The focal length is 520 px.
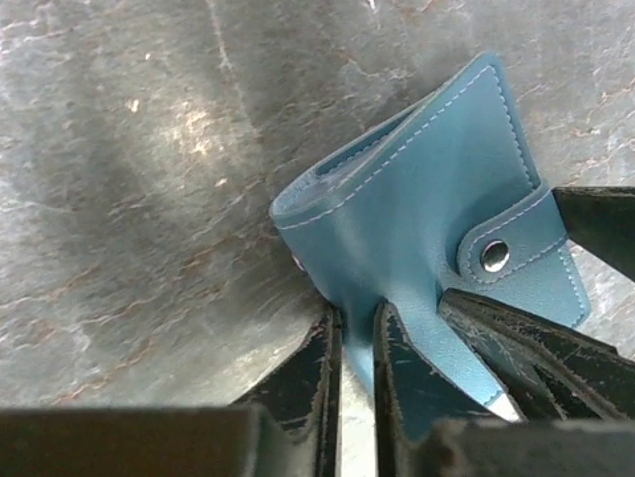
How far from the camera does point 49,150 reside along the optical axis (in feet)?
0.37

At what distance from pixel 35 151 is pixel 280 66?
2.26 inches

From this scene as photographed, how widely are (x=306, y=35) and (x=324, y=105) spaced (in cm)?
1.8

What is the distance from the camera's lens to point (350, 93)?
0.460ft

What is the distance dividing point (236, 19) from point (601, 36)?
5.24 inches

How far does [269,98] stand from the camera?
131mm

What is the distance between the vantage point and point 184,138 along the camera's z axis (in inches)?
4.90

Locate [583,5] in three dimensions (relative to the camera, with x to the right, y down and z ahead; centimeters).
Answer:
(9.1, -7.9, 17.0)

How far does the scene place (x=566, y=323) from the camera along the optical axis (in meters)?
0.17

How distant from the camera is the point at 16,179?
11.2 cm

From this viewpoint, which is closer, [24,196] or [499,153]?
[24,196]

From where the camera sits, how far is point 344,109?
0.14 meters

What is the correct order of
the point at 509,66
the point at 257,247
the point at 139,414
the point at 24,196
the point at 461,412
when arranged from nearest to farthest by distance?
the point at 139,414 < the point at 461,412 < the point at 24,196 < the point at 257,247 < the point at 509,66

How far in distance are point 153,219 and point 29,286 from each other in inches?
1.16

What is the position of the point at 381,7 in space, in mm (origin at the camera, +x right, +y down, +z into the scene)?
(17, -61, 138)

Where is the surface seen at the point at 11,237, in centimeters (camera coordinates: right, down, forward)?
(-6.4, 0.0, 11.5)

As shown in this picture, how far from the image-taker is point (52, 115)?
0.367 feet

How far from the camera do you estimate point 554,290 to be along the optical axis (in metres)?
0.16

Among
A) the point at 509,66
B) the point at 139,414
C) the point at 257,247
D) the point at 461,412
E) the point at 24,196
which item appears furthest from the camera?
the point at 509,66

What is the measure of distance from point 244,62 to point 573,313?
13.3 cm

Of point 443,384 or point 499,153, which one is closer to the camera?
point 443,384
